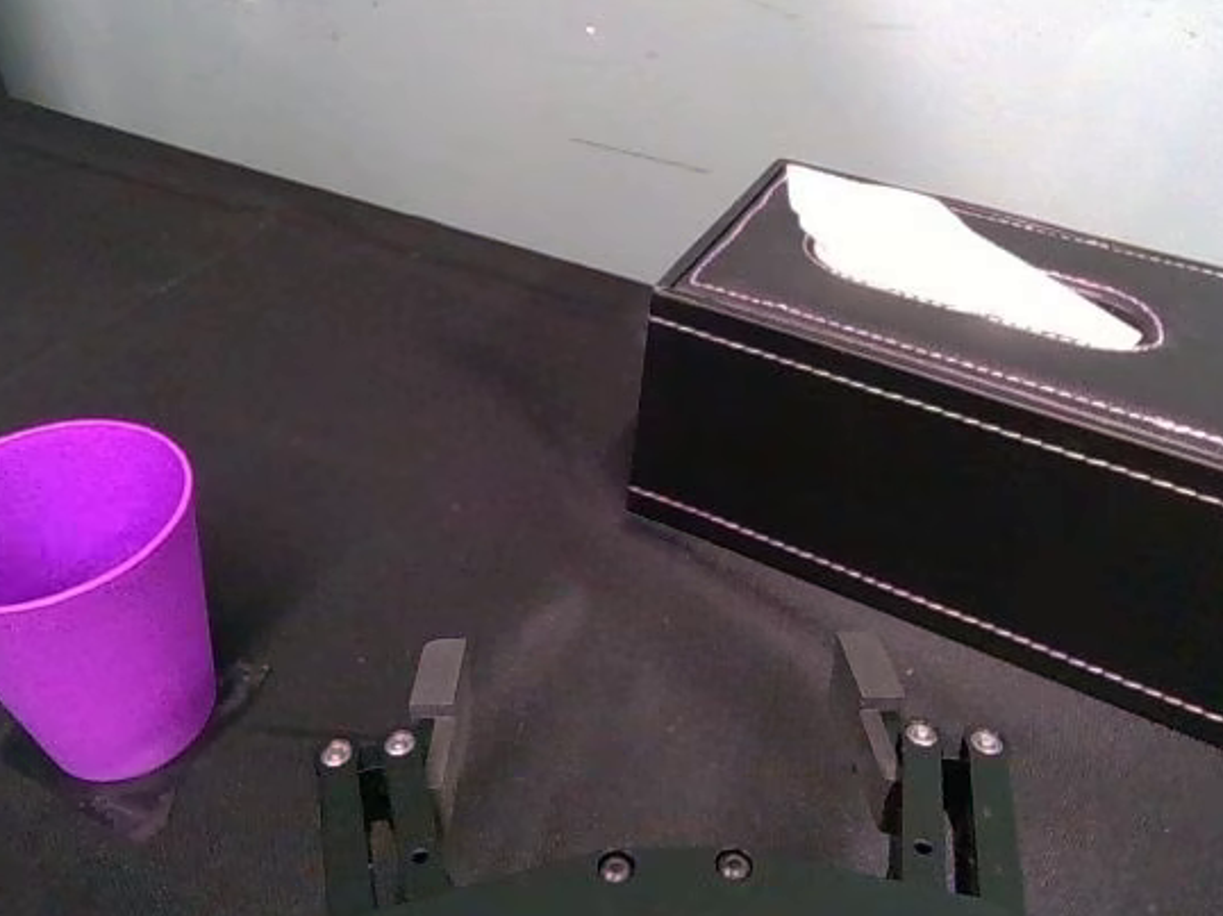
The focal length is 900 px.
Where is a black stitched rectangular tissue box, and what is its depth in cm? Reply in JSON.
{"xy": [1078, 503], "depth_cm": 24.6}
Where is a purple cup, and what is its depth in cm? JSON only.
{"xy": [44, 553], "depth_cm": 24.2}
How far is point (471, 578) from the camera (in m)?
0.302
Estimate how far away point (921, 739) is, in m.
0.151
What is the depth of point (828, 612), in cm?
29.9
